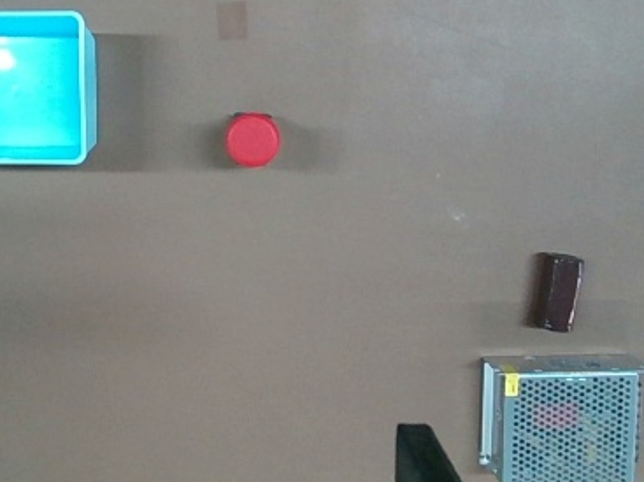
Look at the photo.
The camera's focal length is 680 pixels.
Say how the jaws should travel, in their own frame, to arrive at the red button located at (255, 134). 1.9 cm right, 7.1 cm up, 32.6 cm forward.
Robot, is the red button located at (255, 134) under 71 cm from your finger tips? Yes.
